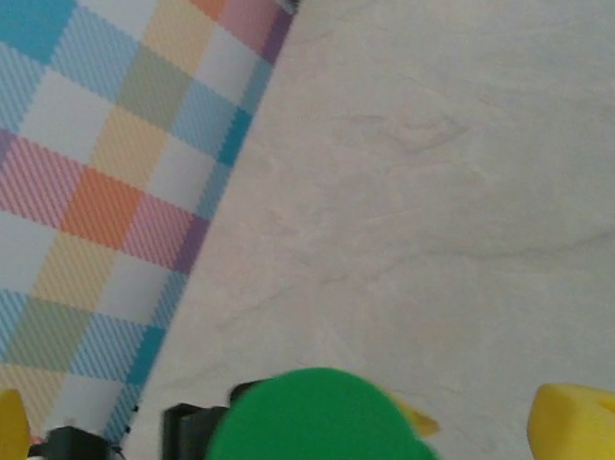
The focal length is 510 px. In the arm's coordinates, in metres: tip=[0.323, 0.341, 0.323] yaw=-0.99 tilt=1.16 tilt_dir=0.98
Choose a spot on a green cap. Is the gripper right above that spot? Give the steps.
Green cap: pixel (316, 452)
Where the gripper would land: (282, 414)
Gap right in the image ≈ 0.003 m
Gap up in the image ≈ -0.006 m
Image right, in the arm's axes = (cos(yaw), sin(yaw)) = (cos(-0.99), sin(-0.99)) = (0.549, -0.836)
Image up, in the arm's axes = (-sin(yaw), cos(yaw)) = (0.836, 0.549)
Move = gap right * image right + gap up * image up = 0.003 * (0.549, -0.836) + (-0.006) * (0.836, 0.549) = (-0.003, -0.006) m
Target = tip + move = (0.323, 0.341) + (-0.003, -0.006) = (0.320, 0.335) m
Length of the move = sqrt((-0.003)^2 + (-0.006)^2) = 0.007 m
Lined up (within 0.02 m)? 0.007 < 0.02, so yes
